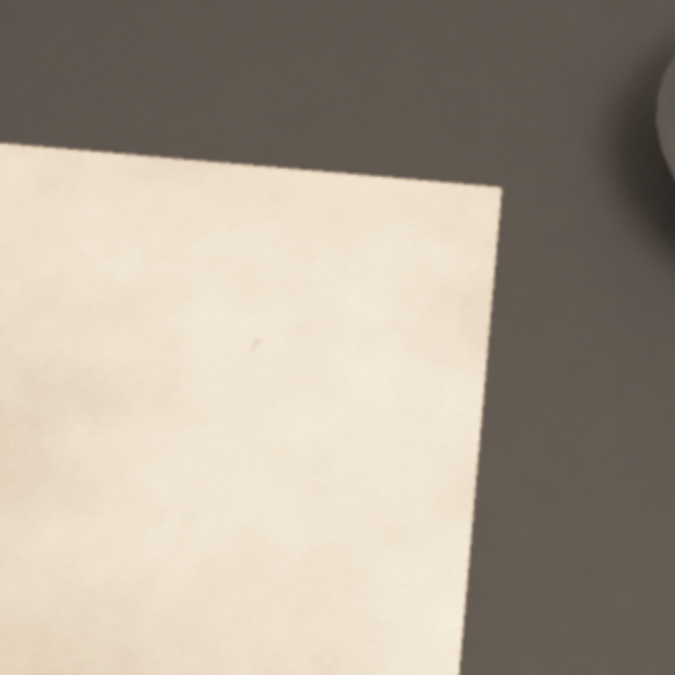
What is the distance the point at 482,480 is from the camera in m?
0.28

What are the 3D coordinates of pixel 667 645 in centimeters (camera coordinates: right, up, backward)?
(8.2, -7.6, -26.1)

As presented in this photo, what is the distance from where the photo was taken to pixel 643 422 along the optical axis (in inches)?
11.53

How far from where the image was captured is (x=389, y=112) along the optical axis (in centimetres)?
35.3

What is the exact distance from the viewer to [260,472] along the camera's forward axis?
0.933ft

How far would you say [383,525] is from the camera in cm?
27.6

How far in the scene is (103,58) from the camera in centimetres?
36.9

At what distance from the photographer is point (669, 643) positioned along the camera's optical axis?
26.1cm

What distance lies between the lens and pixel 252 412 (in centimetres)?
29.4

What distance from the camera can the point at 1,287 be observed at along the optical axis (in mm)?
318

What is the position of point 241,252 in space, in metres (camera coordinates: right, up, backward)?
(-0.029, 0.026, -0.323)
